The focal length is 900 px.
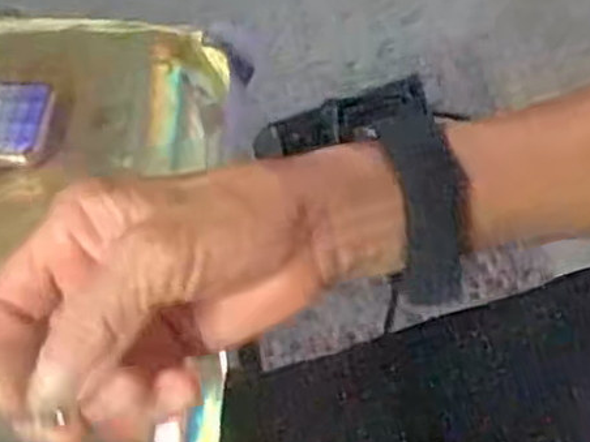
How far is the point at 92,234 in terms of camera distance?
10.95 inches

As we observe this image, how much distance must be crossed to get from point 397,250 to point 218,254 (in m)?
0.070

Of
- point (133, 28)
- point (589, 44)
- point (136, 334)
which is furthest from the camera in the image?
point (589, 44)

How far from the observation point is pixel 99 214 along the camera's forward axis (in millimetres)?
278

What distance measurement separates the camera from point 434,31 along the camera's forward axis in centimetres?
133.5

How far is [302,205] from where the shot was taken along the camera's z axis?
10.95 inches

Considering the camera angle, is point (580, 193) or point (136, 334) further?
point (580, 193)

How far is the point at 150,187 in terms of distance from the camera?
0.279m

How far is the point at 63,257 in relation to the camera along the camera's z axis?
0.280 m

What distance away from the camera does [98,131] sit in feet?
1.657

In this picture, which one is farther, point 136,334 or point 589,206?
point 589,206

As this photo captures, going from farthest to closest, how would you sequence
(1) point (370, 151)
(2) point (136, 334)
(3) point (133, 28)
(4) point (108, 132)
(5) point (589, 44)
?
1. (5) point (589, 44)
2. (3) point (133, 28)
3. (4) point (108, 132)
4. (1) point (370, 151)
5. (2) point (136, 334)

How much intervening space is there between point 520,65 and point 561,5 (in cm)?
12.6

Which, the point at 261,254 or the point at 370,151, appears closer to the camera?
the point at 261,254

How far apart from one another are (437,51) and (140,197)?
111.5 centimetres

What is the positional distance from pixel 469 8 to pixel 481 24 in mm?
35

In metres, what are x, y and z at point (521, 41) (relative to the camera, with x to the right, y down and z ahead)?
(0.350, -0.278, 1.359)

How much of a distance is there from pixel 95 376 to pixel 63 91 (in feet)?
0.926

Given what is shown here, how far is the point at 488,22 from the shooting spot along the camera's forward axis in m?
1.357

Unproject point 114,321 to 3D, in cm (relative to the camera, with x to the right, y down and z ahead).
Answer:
(-5.2, 2.9, 26.0)

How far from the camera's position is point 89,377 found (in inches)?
10.43

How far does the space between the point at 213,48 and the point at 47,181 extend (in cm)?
13.7

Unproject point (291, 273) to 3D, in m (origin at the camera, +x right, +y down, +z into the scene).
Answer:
(-0.001, 0.016, 0.284)
